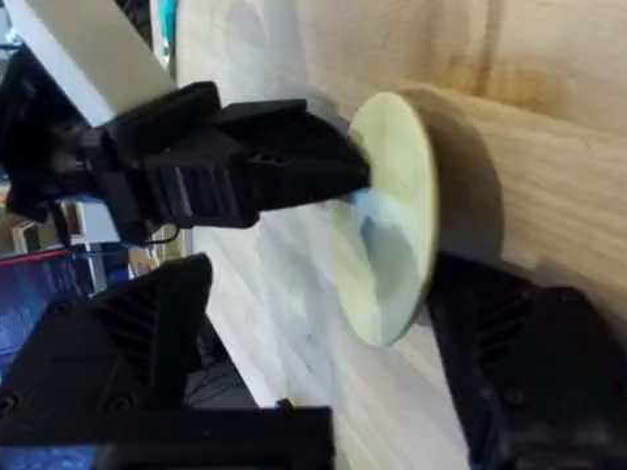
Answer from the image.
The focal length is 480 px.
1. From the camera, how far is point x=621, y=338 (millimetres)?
150 millimetres
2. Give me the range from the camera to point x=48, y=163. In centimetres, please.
28.5 centimetres
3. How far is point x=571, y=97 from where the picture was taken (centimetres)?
14.9 centimetres
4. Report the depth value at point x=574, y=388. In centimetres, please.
14.3 centimetres
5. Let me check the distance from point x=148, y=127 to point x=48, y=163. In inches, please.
3.7 inches
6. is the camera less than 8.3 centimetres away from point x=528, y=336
nope
